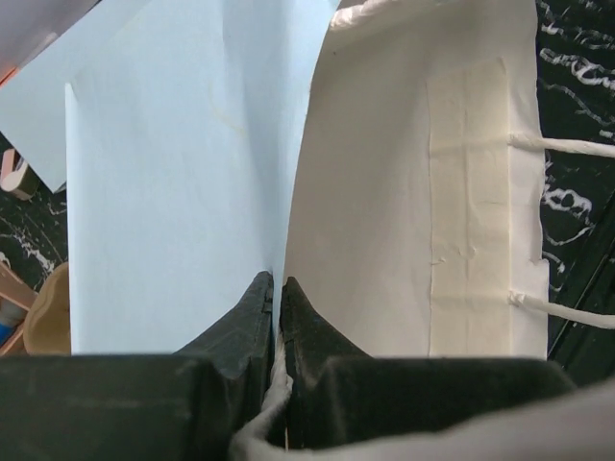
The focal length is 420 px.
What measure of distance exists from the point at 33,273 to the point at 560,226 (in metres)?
0.566

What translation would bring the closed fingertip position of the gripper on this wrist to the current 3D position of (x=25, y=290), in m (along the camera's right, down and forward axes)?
(-0.299, 0.047, 0.286)

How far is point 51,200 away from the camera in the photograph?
487 mm

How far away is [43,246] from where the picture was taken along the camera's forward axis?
46.7 centimetres

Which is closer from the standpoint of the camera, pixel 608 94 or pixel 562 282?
pixel 562 282

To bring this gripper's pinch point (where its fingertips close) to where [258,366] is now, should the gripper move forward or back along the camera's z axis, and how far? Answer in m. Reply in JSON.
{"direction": "back", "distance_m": 0.076}

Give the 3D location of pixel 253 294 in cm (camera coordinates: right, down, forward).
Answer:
(-1.6, 1.8, 11.9)

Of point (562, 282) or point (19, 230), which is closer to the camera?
point (562, 282)

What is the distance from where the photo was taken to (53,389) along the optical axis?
3.0 centimetres

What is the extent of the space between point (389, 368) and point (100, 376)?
0.023 metres

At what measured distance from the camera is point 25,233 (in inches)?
18.71

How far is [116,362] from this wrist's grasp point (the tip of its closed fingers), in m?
0.117

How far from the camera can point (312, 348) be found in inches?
3.23

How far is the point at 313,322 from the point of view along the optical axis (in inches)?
3.84

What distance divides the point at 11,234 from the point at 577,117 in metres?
0.655

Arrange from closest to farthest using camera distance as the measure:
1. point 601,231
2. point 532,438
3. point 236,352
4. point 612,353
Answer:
point 532,438
point 236,352
point 612,353
point 601,231

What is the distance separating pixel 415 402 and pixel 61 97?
1.931 ft

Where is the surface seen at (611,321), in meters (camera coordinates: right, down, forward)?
(0.273, 0.082, 0.384)

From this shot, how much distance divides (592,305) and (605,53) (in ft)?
0.949

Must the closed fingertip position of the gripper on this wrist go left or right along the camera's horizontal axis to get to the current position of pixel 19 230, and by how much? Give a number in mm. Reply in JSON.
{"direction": "left", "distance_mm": 336}

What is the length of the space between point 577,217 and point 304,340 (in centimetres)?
42.6

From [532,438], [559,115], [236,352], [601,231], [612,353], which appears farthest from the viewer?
[559,115]

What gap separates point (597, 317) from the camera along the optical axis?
1.268 ft

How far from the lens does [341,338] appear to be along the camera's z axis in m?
0.089

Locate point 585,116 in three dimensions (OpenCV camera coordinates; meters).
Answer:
(0.295, -0.121, 0.454)

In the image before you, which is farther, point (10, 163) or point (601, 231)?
point (10, 163)

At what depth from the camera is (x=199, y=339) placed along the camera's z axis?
86 mm
